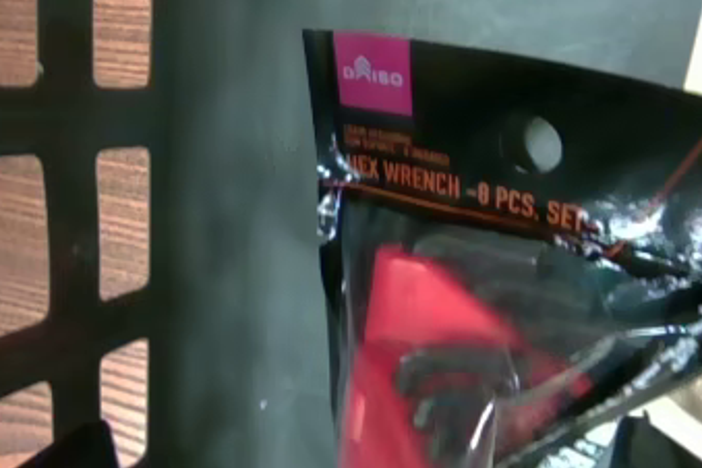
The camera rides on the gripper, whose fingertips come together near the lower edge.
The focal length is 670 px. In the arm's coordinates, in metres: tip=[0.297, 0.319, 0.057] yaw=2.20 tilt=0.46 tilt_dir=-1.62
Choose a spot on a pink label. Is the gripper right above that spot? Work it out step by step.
Pink label: at (373, 67)
Spot straight below the gripper: (392, 413)
Error right in the image ≈ -0.006 m
Error up in the image ≈ 0.054 m
Image right, in the arm's axes = (cos(yaw), sin(yaw)) = (cos(2.20), sin(2.20)) = (-0.589, 0.808)
Image up, in the arm's axes = (-sin(yaw), cos(yaw)) = (-0.808, -0.589)
Move = error right × image right + error up × image up = -0.006 × (-0.589, 0.808) + 0.054 × (-0.808, -0.589) = (-0.040, -0.037) m
Goal = tip + move = (0.297, 0.319) + (-0.040, -0.037) = (0.257, 0.282) m
Distance to move = √((-0.040)² + (-0.037)²) = 0.054 m
Lined up (within 0.02 m)? 0.054 ≥ 0.02, so no
